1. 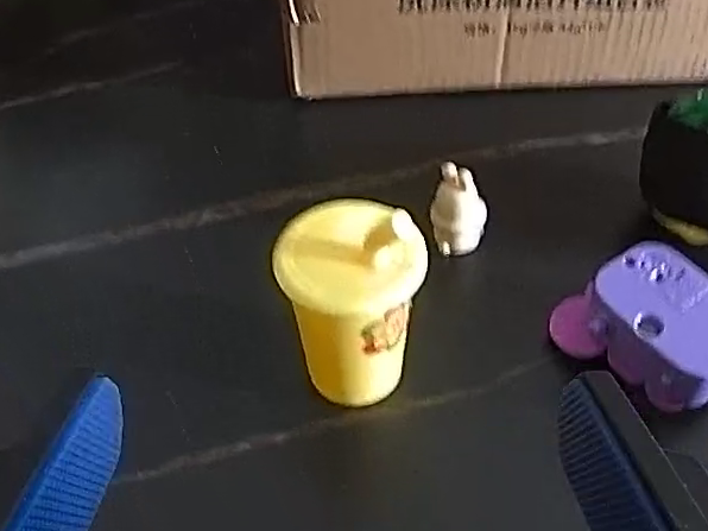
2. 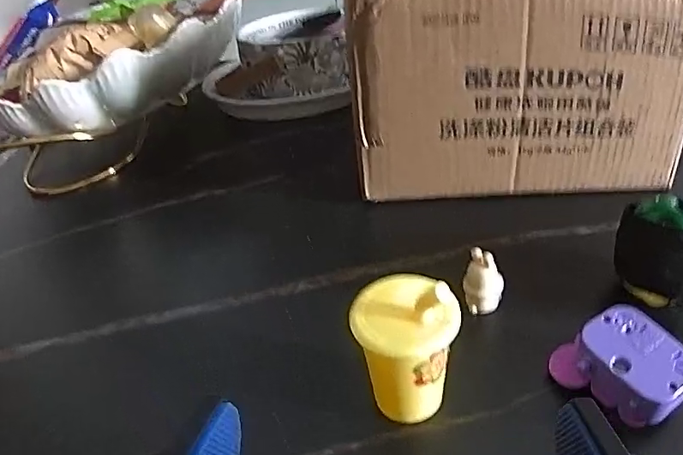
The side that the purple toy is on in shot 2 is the right.
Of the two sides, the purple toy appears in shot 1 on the right.
